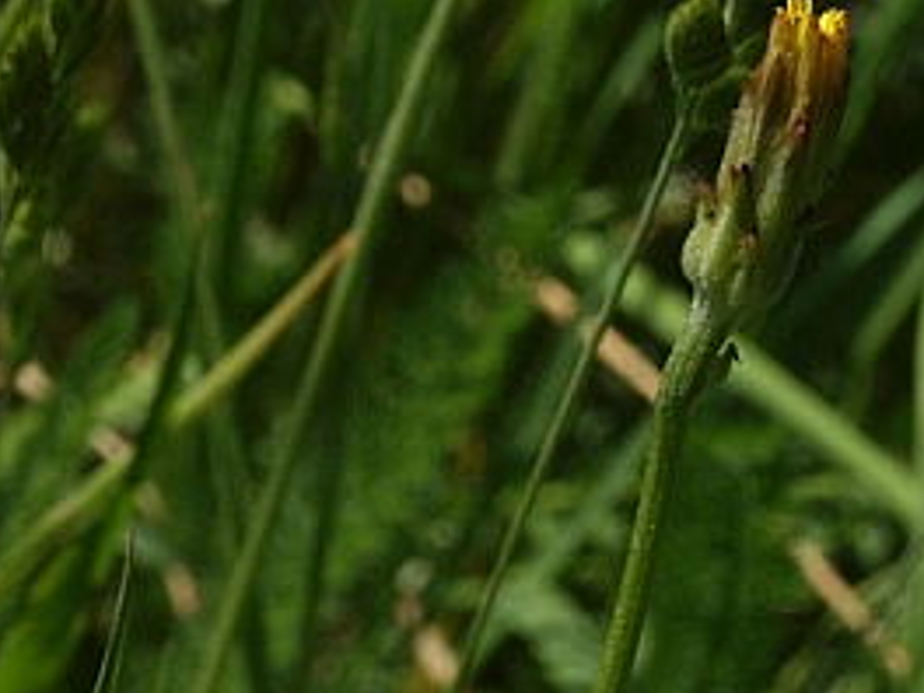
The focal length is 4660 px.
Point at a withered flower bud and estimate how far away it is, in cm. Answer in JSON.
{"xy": [771, 166], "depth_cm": 26.4}
